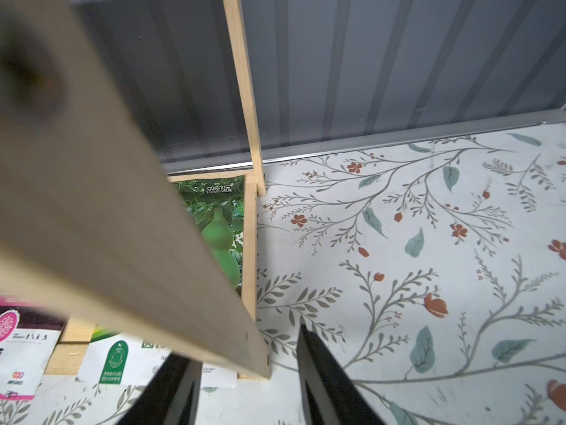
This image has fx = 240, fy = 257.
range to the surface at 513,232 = 0.24 m.
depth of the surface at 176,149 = 0.33 m.
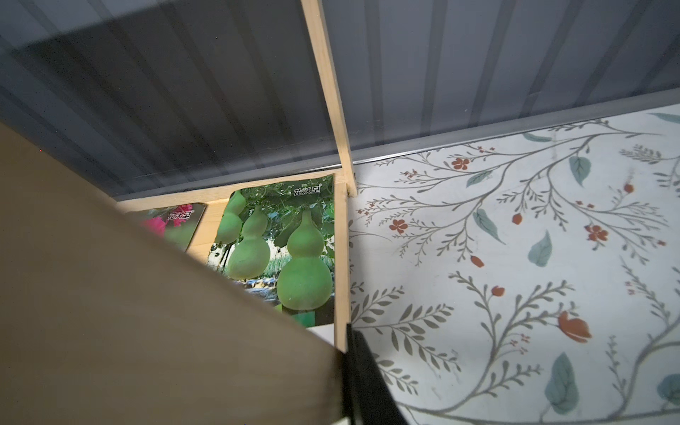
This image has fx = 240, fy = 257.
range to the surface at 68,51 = 0.24 m.
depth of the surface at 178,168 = 0.36 m.
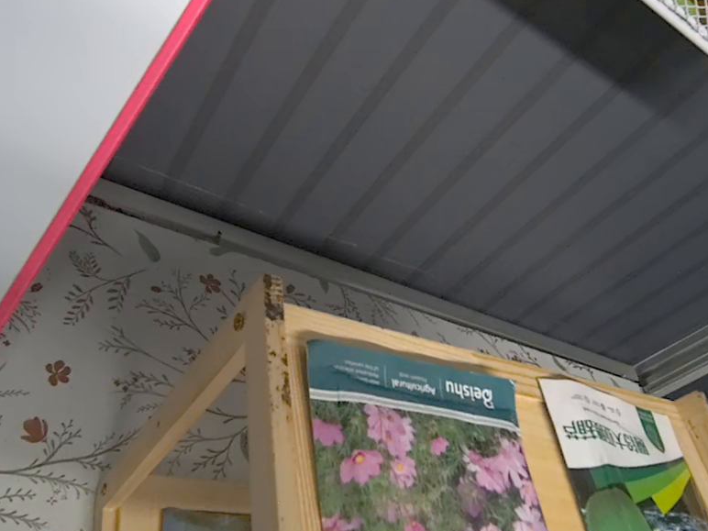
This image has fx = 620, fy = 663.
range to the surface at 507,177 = 0.58 m.
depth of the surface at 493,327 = 0.71 m.
